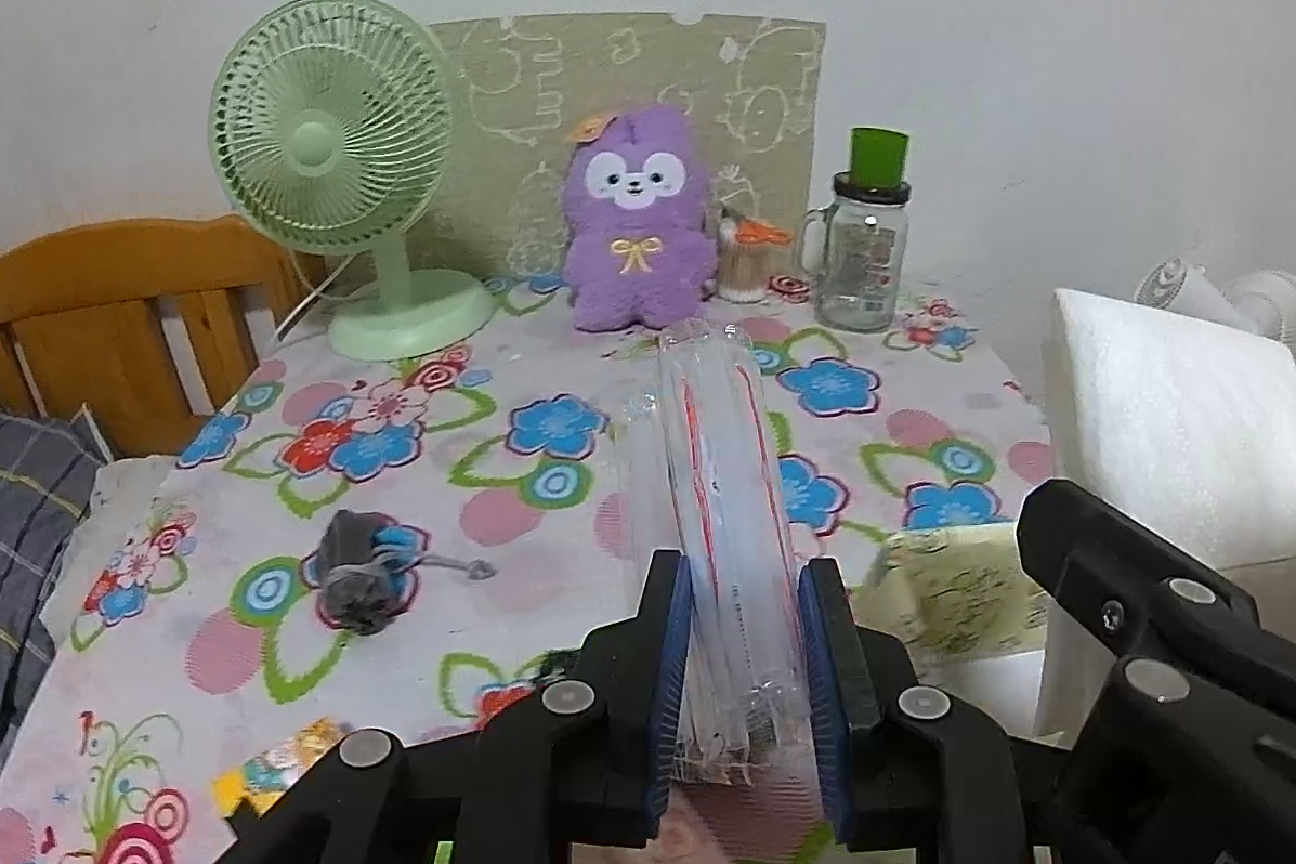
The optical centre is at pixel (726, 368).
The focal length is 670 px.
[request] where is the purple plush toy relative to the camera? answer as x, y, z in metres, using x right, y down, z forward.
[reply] -0.083, -0.126, 0.578
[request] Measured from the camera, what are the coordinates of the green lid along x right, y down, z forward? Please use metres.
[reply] 0.123, -0.219, 0.547
